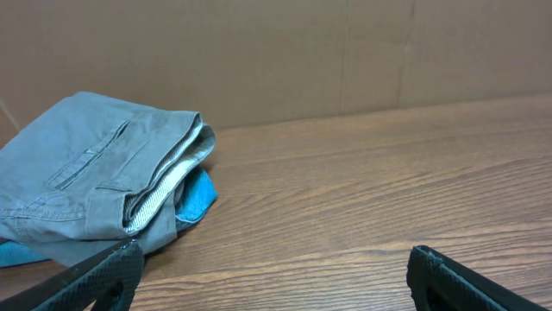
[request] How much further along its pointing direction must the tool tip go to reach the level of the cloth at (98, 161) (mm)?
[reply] Close to 226 millimetres.
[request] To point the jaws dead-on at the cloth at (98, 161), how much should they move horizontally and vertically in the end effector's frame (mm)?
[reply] Go 214 millimetres left and 80 millimetres down.
